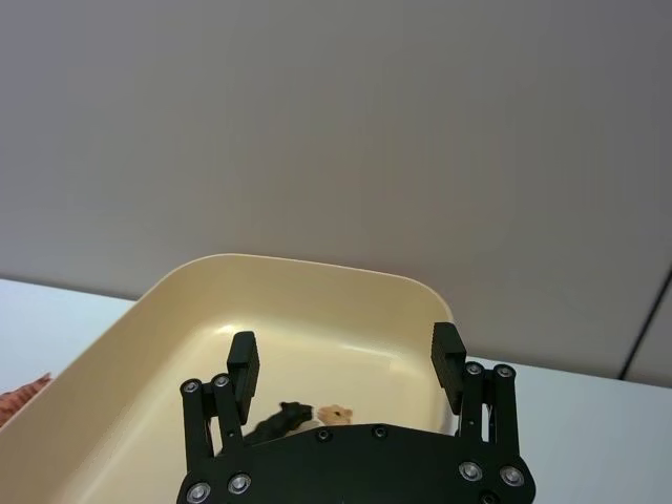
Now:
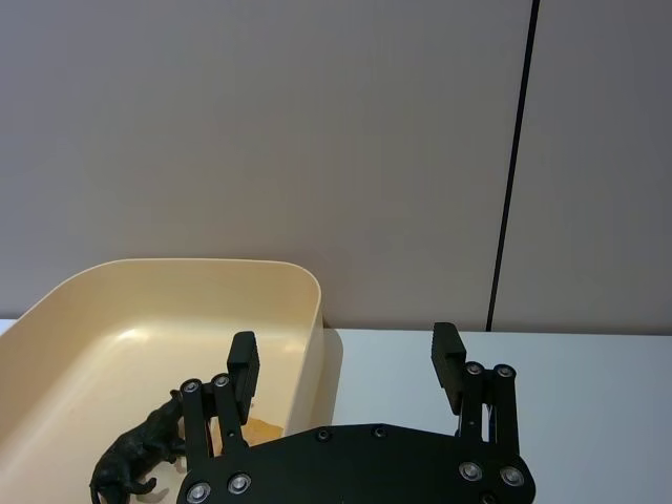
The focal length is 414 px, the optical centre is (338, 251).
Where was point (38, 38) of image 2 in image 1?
[190, 21]
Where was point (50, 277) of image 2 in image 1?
[154, 262]
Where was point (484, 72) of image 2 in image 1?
out of view
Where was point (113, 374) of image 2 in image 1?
[211, 370]
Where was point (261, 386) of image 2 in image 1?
[366, 407]
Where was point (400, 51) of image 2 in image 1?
[600, 58]
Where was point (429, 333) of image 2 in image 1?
[552, 372]
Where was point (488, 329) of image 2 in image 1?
[621, 377]
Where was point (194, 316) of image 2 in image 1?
[294, 320]
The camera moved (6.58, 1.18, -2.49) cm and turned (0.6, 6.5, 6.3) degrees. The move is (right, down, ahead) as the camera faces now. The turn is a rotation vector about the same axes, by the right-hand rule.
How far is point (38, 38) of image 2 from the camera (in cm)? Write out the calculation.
Match in image 1: (190, 21)
Lens distortion: small
Without the rotation = (190, 21) rotated by (-0.6, -6.5, -6.3) degrees = (110, 36)
Parallax in x = 110 - 38 = 72 px
Pixels from centre = 110 - 338 = -228 px
Depth = (focal length × move right - pixels from centre × move ahead) / parallax = (414 × 6.58 - (-228) × (-2.49)) / 72 = (2724.12 - 567.72) / 72 = 2156.4 / 72 = 30.0 cm
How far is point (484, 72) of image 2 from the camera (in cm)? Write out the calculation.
Match in image 1: out of view, so can't triangulate
Estimated depth ≈ 27.0 cm
